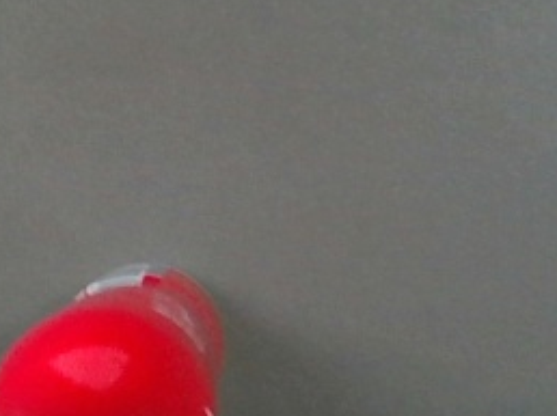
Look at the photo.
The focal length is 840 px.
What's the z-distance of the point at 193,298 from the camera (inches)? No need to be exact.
10 in

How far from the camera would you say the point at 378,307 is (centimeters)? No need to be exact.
29 cm

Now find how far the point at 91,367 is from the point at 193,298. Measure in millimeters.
101 mm

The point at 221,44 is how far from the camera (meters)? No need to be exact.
0.29 m

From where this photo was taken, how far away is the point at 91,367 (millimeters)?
161 mm

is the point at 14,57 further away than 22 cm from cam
Yes

